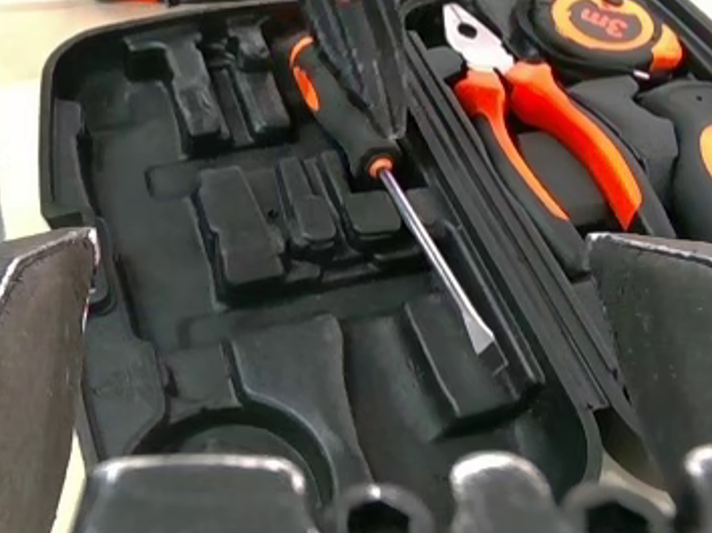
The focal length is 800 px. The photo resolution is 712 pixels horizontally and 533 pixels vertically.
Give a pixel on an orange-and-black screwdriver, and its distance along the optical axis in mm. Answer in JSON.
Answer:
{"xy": [352, 113], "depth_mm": 296}

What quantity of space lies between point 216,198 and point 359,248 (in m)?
0.053

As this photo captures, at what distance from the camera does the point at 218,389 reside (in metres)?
0.239

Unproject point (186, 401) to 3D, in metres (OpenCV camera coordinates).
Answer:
(-0.050, 0.040, 0.236)

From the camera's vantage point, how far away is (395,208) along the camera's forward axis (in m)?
0.282

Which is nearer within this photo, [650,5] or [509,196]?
[509,196]

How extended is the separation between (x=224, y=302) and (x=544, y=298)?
104mm

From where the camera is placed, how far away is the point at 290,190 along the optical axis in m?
0.284

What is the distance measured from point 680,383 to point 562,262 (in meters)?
0.192

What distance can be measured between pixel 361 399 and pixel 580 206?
11.1 cm

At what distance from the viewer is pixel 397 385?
9.94 inches

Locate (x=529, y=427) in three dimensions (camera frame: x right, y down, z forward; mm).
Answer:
(52, 48, 245)

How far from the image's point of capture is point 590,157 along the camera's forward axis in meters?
0.305

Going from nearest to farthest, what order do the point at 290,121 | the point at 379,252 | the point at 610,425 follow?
1. the point at 610,425
2. the point at 379,252
3. the point at 290,121

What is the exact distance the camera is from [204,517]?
0.048m

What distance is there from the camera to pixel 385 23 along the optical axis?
0.924 ft

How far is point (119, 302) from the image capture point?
0.247m

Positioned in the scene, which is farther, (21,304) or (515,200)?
(515,200)
